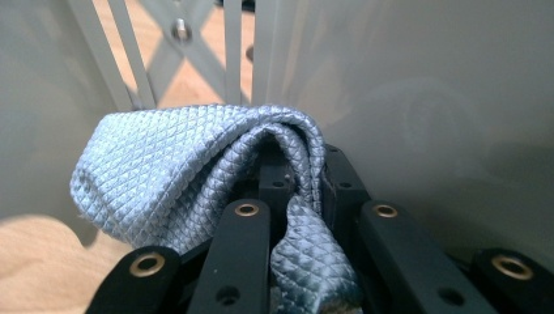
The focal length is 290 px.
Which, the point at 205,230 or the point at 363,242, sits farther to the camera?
the point at 205,230

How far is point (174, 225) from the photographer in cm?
9.6

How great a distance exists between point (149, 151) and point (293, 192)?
5.1 centimetres

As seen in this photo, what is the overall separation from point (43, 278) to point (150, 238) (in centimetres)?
10.5

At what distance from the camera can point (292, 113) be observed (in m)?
0.095

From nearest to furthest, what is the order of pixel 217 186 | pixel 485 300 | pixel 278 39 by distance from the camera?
pixel 485 300, pixel 217 186, pixel 278 39

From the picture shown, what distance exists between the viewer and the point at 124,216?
91 millimetres

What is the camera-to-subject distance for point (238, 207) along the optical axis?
0.244 ft

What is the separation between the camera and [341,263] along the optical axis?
6.8 cm

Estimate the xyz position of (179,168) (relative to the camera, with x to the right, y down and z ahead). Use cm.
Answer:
(-3.1, 0.4, 9.0)

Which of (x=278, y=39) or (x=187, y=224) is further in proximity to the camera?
(x=278, y=39)

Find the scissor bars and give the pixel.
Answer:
(177,52)

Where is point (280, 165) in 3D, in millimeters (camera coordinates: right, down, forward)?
(1, 3, 92)

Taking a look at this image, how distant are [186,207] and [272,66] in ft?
0.311

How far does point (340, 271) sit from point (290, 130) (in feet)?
0.156

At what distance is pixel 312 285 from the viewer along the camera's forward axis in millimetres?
63

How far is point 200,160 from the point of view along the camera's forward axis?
0.091 meters

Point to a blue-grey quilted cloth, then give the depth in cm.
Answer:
[196,177], 9.5 cm

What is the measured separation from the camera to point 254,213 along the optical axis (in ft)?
0.236
